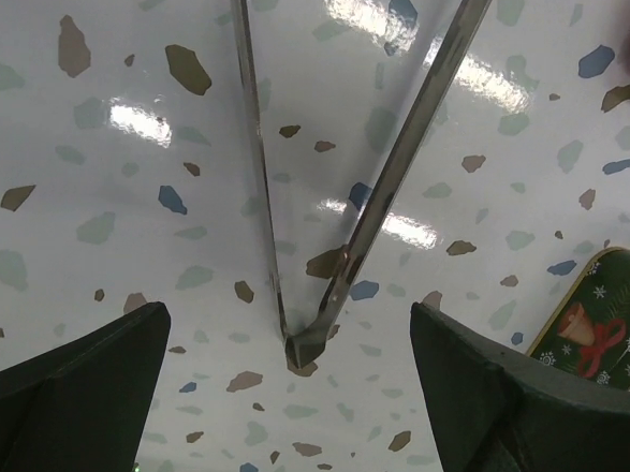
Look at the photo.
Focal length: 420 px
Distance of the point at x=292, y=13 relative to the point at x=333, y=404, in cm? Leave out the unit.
21.0
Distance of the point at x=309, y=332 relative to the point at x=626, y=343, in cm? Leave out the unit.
15.2
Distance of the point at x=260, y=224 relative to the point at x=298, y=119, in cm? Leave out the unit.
5.1
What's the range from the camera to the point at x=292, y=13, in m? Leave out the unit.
0.159
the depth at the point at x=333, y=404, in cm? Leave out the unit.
25.2
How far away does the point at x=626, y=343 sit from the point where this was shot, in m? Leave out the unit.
0.195
